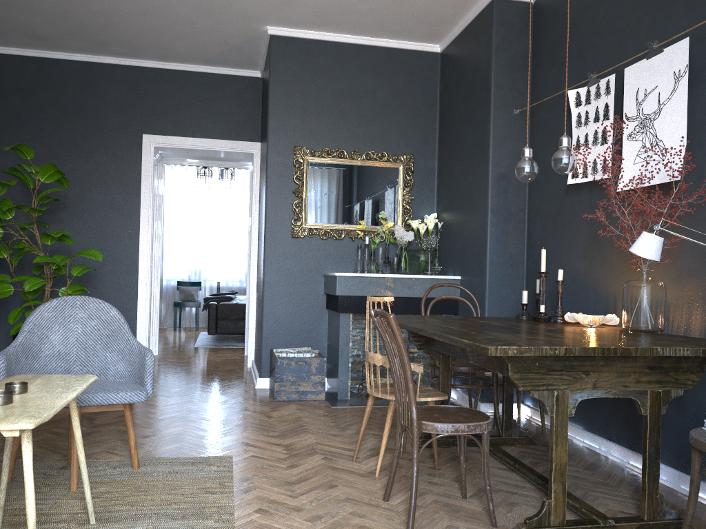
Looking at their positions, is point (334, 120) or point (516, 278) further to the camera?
point (334, 120)

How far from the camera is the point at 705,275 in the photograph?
107 inches

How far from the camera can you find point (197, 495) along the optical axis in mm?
2567

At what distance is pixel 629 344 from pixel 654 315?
59 centimetres

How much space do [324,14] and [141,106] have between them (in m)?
2.22

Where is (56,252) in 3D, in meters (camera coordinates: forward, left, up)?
(5.83, 2.83, 0.21)

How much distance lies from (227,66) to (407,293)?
308 cm

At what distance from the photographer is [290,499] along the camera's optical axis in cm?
257

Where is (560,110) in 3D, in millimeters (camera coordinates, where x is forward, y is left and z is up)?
(3984, -1350, 1068)

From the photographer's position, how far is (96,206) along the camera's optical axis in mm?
5898

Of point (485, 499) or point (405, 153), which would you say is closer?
point (485, 499)

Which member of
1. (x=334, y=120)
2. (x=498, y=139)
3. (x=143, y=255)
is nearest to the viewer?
(x=498, y=139)

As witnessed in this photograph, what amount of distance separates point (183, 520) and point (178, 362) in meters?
4.23

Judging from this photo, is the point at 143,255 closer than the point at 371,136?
No

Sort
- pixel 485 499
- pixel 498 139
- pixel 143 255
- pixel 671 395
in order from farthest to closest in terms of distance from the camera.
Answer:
pixel 143 255
pixel 498 139
pixel 485 499
pixel 671 395

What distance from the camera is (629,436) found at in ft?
10.5

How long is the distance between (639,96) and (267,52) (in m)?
3.34

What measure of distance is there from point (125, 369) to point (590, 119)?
2.84m

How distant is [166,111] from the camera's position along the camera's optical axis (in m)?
6.03

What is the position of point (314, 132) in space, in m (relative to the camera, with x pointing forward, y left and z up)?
(5.18, 0.33, 1.20)

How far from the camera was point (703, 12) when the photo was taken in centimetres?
279

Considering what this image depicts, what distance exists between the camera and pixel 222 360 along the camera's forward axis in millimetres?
6607

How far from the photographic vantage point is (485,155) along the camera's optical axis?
4.40 metres
